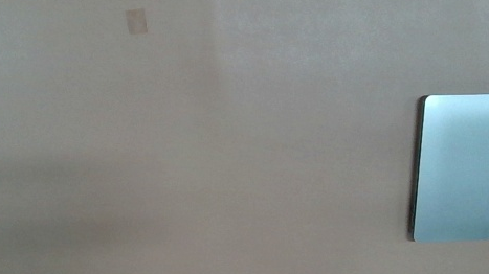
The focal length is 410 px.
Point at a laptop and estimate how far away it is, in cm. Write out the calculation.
Position in the image: (478, 152)
Endpoints: (474, 95), (474, 240)
Span in the image = 240 - 95 = 145 px
Physical span ~ 21.0 cm
Depth = focal length * physical span / span in the image = 410 * 21.0 / 145 = 59.4 cm
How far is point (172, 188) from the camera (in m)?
0.557
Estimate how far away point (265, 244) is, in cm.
57.9
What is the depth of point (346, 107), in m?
0.547
